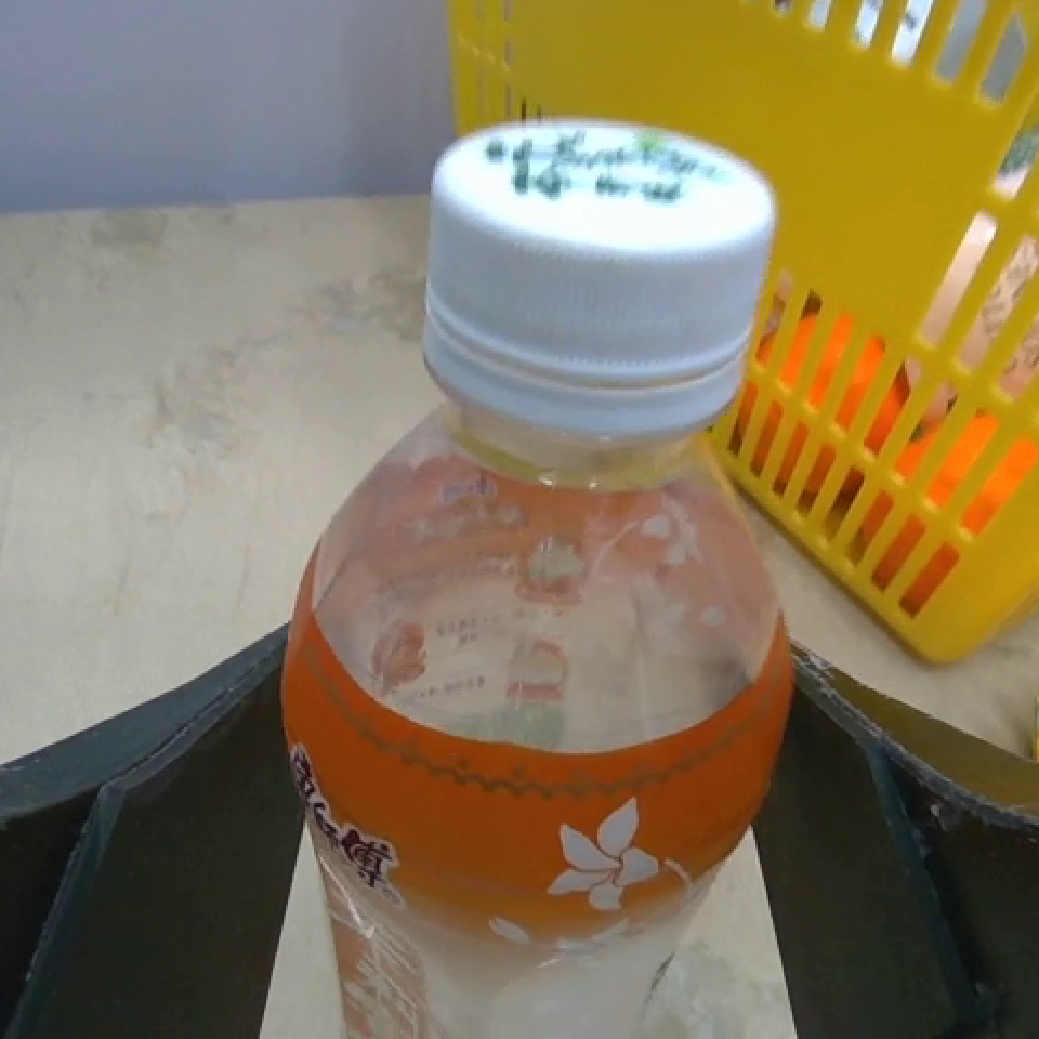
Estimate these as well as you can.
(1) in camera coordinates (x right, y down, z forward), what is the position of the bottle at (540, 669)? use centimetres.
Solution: (0.1, 1.5, 9.1)
